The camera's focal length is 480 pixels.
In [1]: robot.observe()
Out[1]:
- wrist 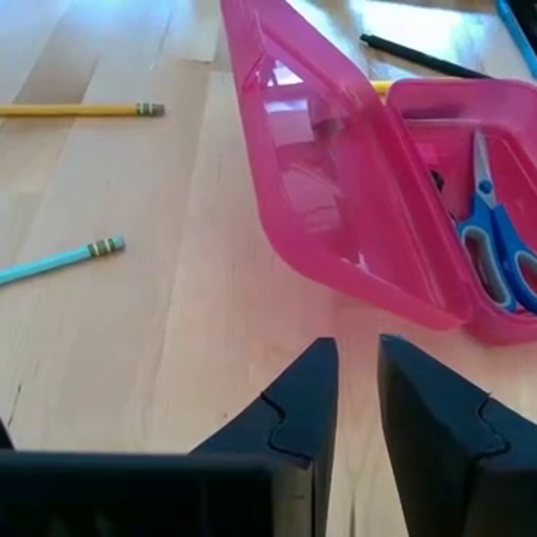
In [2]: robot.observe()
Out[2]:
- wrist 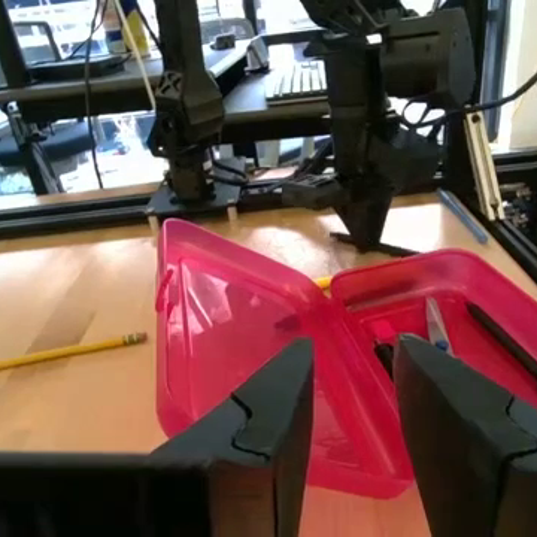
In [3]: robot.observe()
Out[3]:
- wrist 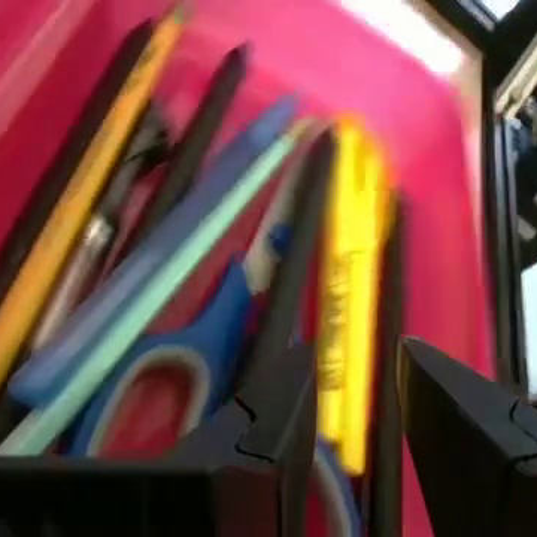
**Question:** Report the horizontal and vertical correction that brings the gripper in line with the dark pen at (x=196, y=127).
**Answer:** Roughly 0.047 m left and 0.045 m up.

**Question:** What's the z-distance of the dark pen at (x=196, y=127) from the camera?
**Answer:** Roughly 0.174 m.

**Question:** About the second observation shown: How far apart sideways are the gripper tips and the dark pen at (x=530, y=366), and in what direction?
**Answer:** Roughly 0.155 m right for the dark pen at (x=530, y=366).

